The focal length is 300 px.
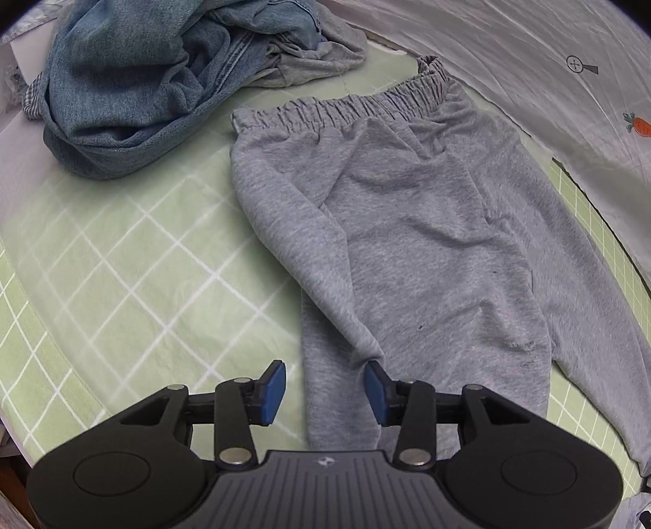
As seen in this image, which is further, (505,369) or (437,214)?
(437,214)

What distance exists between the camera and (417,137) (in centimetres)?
25.2

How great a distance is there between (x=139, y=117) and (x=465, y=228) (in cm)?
26.9

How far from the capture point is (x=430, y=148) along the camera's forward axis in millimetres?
257

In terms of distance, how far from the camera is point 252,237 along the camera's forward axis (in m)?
0.201

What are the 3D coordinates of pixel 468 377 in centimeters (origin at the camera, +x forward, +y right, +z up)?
(17.8, 9.4, -5.3)

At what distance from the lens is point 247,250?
19.8cm

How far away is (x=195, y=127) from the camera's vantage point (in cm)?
19.7

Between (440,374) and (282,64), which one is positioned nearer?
(440,374)

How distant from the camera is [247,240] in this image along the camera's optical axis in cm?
20.0

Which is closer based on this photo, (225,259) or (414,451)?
(414,451)

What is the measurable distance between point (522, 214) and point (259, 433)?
315 mm

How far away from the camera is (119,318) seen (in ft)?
0.545

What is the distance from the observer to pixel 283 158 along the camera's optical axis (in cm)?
20.1

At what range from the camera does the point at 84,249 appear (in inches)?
6.81

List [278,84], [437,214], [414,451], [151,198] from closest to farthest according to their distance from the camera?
1. [414,451]
2. [151,198]
3. [437,214]
4. [278,84]

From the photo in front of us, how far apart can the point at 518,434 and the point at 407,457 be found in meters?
0.031

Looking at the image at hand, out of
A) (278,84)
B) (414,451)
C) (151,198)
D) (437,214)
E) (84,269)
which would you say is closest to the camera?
(414,451)

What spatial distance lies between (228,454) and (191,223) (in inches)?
6.95

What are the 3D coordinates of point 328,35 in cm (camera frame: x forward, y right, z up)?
(28.9, 0.6, 34.0)

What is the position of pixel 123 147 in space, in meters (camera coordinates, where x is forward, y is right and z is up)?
(0.158, -0.139, 0.103)

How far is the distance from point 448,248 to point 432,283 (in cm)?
3.9

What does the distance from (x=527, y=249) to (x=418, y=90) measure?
0.640ft
